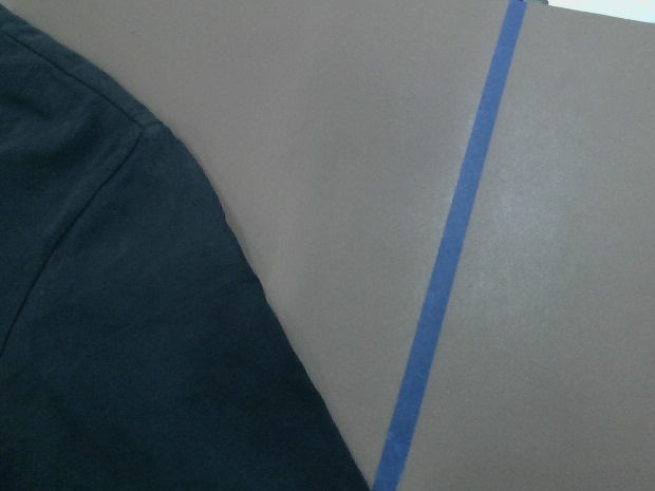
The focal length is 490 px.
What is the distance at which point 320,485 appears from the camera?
7.57 inches

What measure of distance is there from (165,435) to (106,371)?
0.04 meters

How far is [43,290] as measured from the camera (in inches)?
9.02

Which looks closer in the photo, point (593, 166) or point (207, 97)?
point (593, 166)

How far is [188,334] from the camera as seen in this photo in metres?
0.22

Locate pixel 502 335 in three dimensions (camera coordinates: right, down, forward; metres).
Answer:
(0.076, 0.039, 0.211)

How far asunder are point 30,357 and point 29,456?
0.04 m

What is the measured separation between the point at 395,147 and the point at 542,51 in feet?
0.34

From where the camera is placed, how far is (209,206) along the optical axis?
244 mm

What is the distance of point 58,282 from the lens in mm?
231

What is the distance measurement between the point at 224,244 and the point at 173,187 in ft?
0.14

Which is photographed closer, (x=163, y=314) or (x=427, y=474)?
(x=427, y=474)

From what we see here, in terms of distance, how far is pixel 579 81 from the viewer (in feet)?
0.85

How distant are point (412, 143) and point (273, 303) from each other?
0.359ft

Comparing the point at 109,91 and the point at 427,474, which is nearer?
the point at 427,474

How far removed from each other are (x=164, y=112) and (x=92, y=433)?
0.17 meters

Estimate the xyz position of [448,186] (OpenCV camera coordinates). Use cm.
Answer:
(6.0, -2.9, 24.2)

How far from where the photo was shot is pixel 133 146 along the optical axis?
0.26 metres

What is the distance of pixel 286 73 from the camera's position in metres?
0.28

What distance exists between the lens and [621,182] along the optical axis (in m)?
0.24

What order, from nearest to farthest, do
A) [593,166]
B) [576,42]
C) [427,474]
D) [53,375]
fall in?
1. [427,474]
2. [53,375]
3. [593,166]
4. [576,42]

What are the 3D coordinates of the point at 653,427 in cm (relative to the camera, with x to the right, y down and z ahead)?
(13.0, 7.2, 19.2)

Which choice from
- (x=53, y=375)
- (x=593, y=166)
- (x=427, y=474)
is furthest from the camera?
(x=593, y=166)
